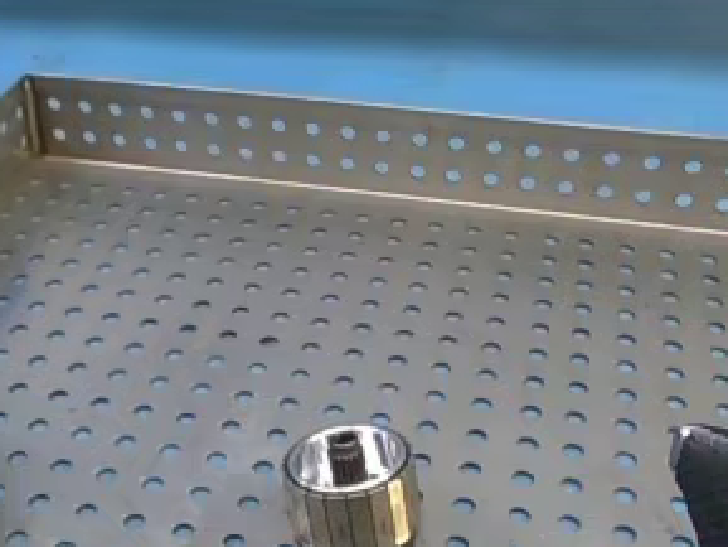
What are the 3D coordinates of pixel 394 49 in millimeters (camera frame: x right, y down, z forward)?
(14, -115, 535)

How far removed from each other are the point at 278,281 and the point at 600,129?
13.8 cm

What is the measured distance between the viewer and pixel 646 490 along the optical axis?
0.292 metres

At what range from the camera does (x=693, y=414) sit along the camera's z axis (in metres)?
0.320

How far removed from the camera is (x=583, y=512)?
284 mm

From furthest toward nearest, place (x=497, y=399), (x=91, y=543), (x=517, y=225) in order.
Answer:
(x=517, y=225) → (x=497, y=399) → (x=91, y=543)

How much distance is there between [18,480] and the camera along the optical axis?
0.920 ft

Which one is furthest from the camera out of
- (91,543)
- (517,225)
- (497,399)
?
(517,225)

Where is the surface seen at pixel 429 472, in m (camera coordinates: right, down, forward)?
(0.019, 0.059, 0.293)

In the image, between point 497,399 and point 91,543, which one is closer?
point 91,543

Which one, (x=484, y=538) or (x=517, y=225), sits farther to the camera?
(x=517, y=225)

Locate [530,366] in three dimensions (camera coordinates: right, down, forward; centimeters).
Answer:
(5.3, 3.2, 33.5)

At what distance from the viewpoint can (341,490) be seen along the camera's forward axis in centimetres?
24.8

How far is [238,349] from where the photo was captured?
0.336m

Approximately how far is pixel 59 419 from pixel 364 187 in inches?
6.98

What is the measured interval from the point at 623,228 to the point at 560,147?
0.133ft

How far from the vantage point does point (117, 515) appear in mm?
272

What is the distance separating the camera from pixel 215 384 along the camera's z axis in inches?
12.62

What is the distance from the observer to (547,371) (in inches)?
13.15

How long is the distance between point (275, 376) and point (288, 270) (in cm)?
6.4

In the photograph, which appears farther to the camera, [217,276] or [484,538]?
[217,276]

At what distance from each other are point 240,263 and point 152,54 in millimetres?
196

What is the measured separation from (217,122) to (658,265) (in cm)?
18.6
